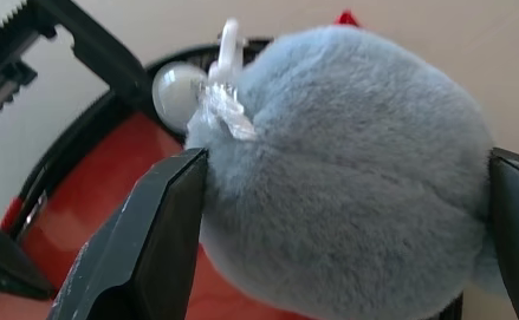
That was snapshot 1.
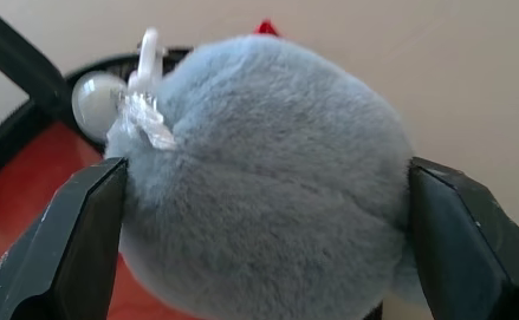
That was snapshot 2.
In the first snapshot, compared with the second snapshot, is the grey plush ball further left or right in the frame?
right

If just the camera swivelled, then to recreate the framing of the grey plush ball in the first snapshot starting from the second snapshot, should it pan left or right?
left

